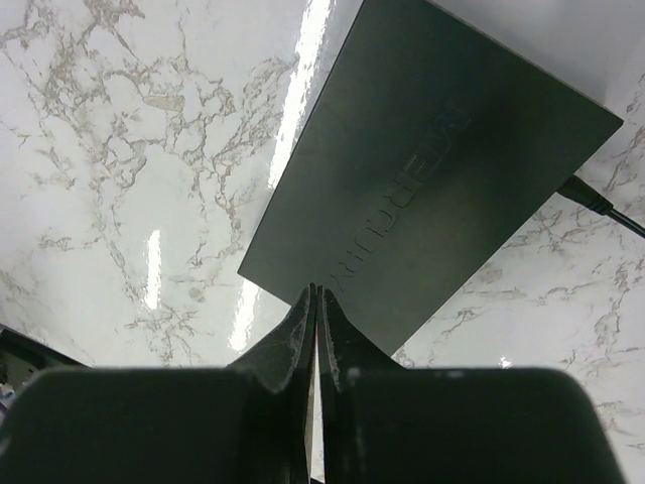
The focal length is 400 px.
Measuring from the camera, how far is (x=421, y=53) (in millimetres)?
140

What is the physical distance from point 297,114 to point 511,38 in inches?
3.78

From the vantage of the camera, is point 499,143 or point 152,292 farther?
point 152,292

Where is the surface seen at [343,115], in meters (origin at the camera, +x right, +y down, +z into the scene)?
(0.009, -0.052, 0.160)

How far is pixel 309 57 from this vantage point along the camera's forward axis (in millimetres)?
177

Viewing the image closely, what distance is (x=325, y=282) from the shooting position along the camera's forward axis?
0.209 m

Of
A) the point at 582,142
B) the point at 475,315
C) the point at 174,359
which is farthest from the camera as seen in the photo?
the point at 174,359

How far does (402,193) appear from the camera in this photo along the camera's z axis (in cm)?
17.0

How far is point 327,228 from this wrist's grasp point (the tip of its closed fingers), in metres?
0.050

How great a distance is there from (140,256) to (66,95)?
0.111 meters

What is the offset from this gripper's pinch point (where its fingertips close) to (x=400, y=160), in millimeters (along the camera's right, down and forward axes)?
(35, -55, 14)

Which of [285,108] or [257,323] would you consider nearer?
[285,108]

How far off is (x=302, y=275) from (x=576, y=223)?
134mm

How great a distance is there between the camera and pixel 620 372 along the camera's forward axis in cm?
21.3

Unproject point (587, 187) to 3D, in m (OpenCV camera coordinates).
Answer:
(0.107, -0.022, 0.157)

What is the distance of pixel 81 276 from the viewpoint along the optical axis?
1.035ft

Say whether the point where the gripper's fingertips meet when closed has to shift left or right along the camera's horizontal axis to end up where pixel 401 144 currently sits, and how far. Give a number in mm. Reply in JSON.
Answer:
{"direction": "right", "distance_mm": 35}

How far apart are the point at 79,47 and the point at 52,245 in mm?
165

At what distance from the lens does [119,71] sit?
20.9 centimetres

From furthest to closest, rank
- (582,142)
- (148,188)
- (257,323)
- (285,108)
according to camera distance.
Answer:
(257,323)
(148,188)
(285,108)
(582,142)

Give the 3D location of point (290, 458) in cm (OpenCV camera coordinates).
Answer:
(-0.5, 3.4, 6.2)

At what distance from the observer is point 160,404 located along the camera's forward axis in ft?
0.106

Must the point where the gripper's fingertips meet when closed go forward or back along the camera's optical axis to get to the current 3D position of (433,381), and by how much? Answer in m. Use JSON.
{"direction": "back", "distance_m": 0.116}

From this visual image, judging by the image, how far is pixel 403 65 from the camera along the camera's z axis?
0.472 ft

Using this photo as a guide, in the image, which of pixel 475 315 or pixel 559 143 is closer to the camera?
pixel 559 143

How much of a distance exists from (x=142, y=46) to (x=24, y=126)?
0.114 meters

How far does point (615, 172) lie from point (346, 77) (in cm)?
12.0
